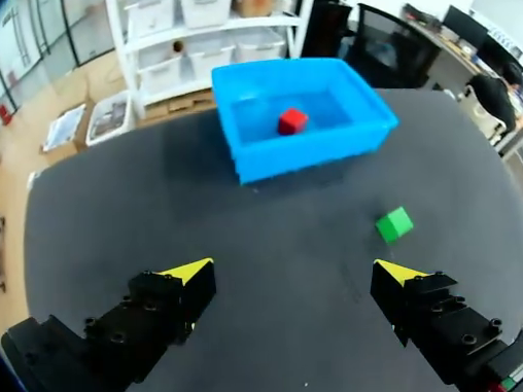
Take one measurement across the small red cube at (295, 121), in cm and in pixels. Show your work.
Real size ≈ 3.8 cm
Opposite edges: (279, 121), (307, 121)
Size in pixels = 307 - 279 = 28 px
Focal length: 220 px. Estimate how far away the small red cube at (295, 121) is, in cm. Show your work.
Distance = focal length × real size / size in pixels = 220 × 3.8 / 28 = 29.9 cm
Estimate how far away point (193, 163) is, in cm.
26.5
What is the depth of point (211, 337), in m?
0.166
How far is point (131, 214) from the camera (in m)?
0.211
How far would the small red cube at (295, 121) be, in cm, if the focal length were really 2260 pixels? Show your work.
Distance = focal length × real size / size in pixels = 2260 × 3.8 / 28 = 306.7 cm
